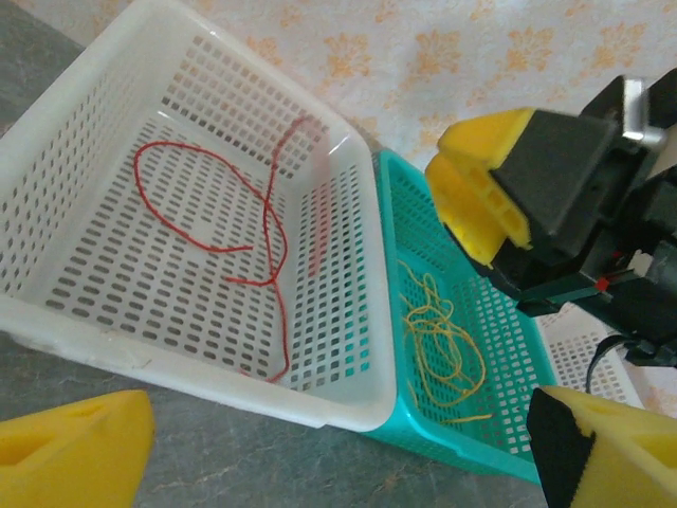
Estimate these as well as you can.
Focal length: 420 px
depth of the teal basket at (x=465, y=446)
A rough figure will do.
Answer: 0.31 metres
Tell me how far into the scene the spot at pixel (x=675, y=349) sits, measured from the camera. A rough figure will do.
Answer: 0.18 metres
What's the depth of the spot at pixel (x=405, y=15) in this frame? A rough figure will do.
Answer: 0.41 metres
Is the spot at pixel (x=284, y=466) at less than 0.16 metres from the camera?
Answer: no
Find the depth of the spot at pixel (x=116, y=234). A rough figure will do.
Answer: 0.33 metres
